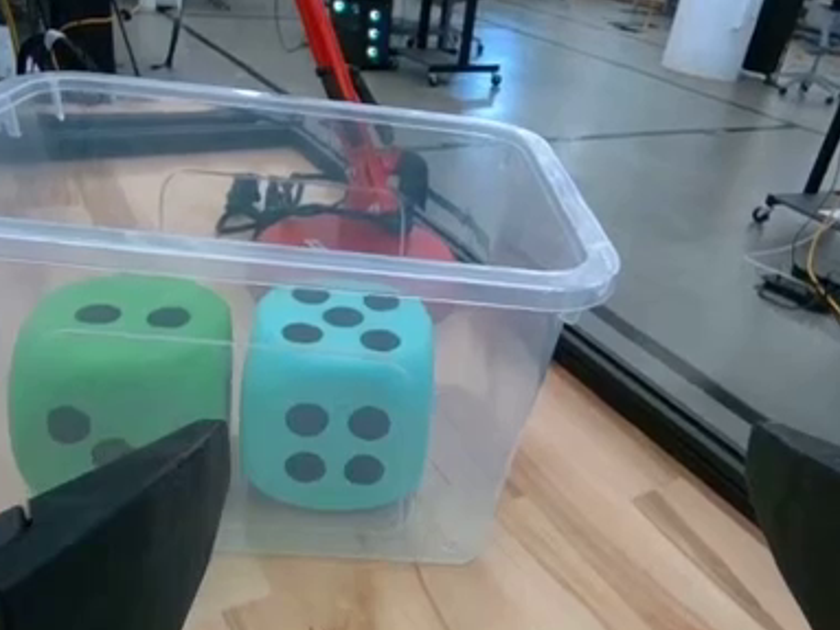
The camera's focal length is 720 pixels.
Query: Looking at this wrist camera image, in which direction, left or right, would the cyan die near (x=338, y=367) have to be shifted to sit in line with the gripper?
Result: right
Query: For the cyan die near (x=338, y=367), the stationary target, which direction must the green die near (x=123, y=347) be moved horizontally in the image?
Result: right
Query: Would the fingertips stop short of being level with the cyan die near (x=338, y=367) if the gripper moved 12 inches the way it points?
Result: nope
